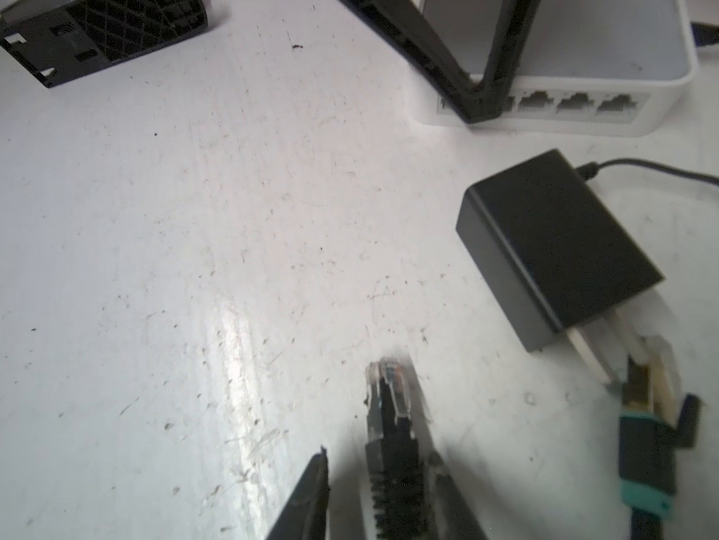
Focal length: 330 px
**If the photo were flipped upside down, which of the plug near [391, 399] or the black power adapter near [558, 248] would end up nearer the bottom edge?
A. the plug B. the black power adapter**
B. the black power adapter

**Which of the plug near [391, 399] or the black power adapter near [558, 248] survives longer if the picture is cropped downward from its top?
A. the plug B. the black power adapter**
A. the plug

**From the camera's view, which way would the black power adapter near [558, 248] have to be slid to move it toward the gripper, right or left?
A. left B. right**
A. left

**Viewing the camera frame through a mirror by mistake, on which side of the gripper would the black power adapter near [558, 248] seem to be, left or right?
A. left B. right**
A. left

